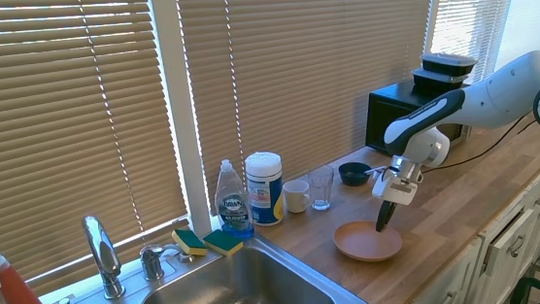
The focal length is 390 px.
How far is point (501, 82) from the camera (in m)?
0.777
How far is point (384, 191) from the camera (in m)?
1.081
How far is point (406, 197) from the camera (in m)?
1.189
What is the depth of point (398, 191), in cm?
114.1
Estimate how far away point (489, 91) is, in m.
0.802
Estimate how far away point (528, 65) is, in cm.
73.3
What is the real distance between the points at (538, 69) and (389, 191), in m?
0.477
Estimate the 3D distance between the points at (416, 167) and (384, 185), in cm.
11.9
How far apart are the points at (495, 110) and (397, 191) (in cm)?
38.7
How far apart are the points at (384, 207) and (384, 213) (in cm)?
1.7
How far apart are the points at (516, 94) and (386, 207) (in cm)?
47.9
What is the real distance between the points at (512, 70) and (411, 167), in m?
0.393
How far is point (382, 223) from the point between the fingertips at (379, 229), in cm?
2.5
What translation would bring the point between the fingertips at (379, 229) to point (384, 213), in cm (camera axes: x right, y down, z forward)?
0.9, -5.1, -2.3
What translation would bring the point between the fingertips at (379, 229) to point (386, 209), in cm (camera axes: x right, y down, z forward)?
1.4, -6.2, -2.9
